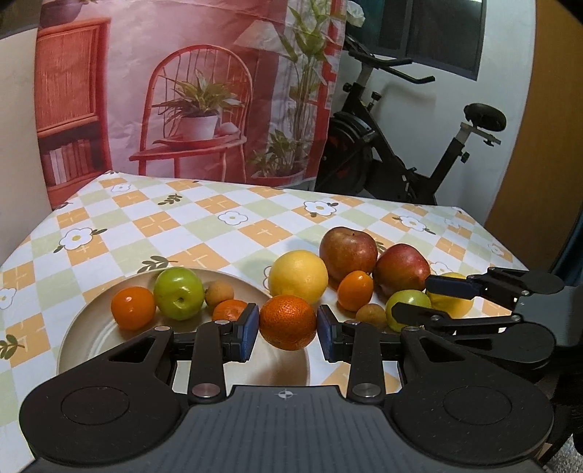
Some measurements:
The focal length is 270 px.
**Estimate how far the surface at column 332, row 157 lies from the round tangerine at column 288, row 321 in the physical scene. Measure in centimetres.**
about 140 centimetres

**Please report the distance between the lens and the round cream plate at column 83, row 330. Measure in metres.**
about 0.17 metres

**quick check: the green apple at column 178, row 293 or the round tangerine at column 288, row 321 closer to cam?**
the round tangerine

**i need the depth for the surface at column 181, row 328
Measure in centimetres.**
about 22 centimetres

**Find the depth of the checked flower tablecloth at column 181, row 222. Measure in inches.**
about 15 inches

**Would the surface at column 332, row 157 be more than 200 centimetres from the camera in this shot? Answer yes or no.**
no

